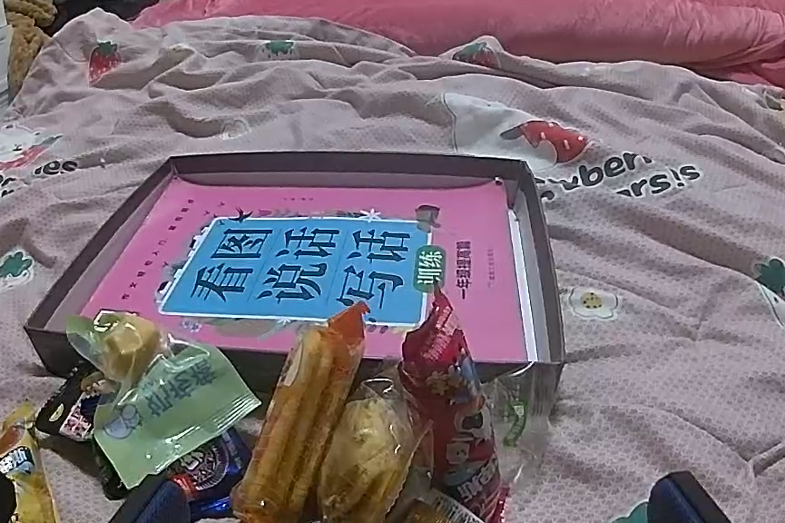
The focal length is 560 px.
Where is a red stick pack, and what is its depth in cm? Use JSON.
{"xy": [456, 400], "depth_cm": 19.3}
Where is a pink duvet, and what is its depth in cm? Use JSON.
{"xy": [611, 19], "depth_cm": 73.4}
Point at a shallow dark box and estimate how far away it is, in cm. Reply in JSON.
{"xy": [543, 264], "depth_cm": 33.3}
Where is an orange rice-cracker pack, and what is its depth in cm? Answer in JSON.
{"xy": [302, 419], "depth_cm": 21.0}
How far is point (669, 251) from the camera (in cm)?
36.0
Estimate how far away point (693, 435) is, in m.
0.237
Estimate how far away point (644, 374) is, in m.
0.279
